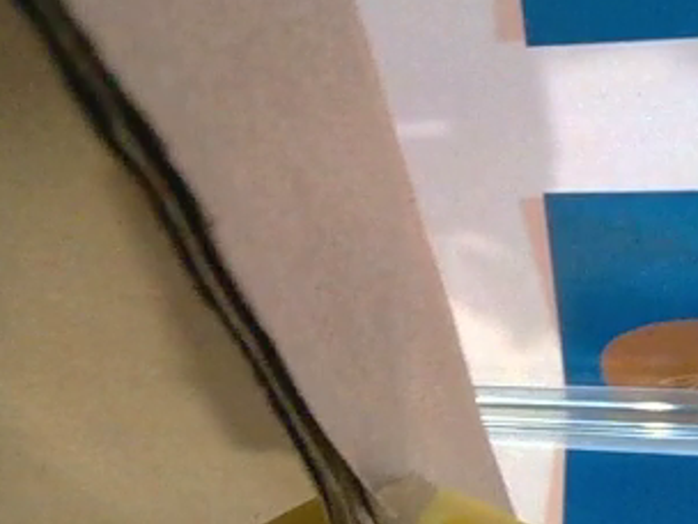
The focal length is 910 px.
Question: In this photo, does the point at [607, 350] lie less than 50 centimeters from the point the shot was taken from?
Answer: no

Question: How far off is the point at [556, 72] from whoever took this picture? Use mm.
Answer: That's 517 millimeters.

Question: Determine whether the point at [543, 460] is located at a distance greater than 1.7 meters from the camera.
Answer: no

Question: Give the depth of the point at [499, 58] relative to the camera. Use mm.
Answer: 517 millimeters or so.

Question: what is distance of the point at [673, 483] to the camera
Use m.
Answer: Estimated at 0.76 meters.

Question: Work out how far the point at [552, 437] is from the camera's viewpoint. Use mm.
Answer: The point at [552, 437] sits about 801 millimeters away.

